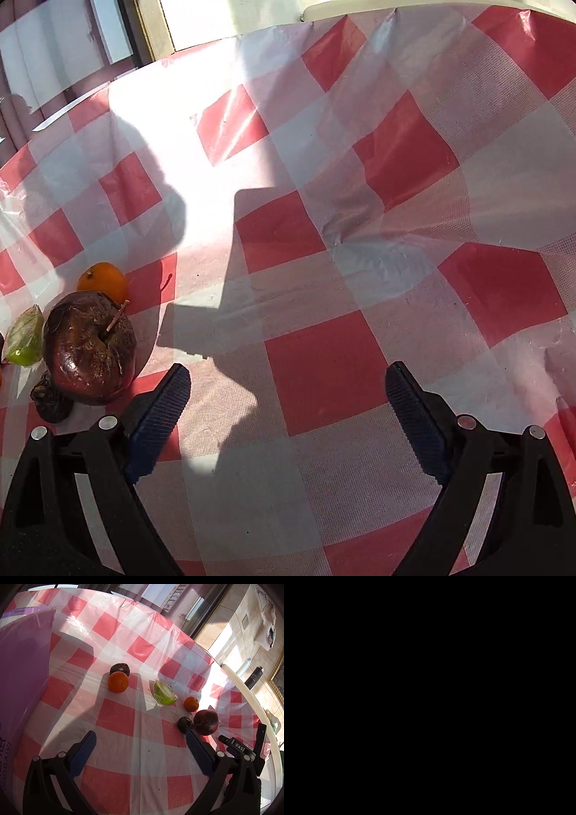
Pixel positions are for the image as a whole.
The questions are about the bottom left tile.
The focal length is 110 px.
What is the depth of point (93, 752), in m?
0.110
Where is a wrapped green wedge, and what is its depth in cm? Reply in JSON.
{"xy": [164, 695], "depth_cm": 21.4}
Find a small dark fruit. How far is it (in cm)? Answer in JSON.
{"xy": [185, 725], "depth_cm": 20.8}
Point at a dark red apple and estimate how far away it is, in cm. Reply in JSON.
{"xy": [205, 722], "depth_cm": 21.5}
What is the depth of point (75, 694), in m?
0.151
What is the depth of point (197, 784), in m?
0.137
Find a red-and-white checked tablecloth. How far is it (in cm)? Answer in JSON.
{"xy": [115, 717], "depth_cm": 16.2}
